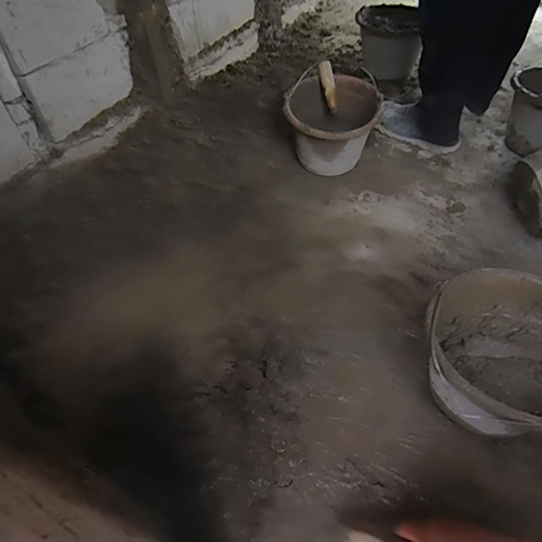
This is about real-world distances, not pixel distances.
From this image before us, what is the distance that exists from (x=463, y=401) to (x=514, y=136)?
0.842 m

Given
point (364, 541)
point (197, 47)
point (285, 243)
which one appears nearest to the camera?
point (364, 541)

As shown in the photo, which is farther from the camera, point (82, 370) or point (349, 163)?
point (349, 163)

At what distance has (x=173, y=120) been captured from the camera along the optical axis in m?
1.139

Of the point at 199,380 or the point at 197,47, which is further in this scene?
the point at 197,47

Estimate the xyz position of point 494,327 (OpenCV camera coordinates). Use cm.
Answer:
(34.0, 8.6, 61.4)

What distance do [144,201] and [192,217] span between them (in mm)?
143

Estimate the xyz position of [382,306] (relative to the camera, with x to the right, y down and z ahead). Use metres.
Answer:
(0.211, 0.067, 0.768)

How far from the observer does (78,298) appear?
0.782m

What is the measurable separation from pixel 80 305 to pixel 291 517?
0.525 meters

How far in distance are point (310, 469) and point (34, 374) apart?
1.599 feet

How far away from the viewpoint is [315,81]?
3.287 ft

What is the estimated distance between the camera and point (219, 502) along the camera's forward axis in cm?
55.5

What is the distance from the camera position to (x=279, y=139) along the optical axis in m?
1.113

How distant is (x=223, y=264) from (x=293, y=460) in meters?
0.390

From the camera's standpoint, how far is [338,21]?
1.732 metres

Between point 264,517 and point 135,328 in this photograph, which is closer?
point 264,517

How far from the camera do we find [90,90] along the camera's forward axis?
101.0cm

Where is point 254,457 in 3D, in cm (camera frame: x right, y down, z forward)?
(-2.3, 26.8, 58.1)

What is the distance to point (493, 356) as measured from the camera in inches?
23.26

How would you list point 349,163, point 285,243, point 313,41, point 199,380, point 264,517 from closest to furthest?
1. point 264,517
2. point 199,380
3. point 285,243
4. point 349,163
5. point 313,41

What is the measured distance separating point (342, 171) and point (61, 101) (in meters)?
0.695

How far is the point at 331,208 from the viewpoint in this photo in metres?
0.956
